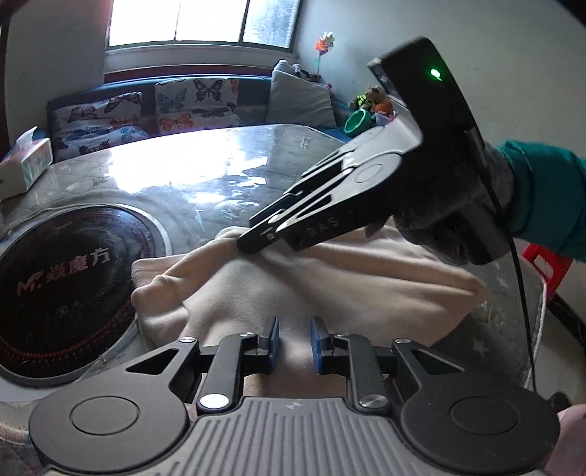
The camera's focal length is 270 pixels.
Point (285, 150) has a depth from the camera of fifty centimetres.
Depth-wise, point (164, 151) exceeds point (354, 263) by twenty-one centimetres.
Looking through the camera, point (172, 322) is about fifteen centimetres away.
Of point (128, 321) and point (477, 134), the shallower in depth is point (477, 134).
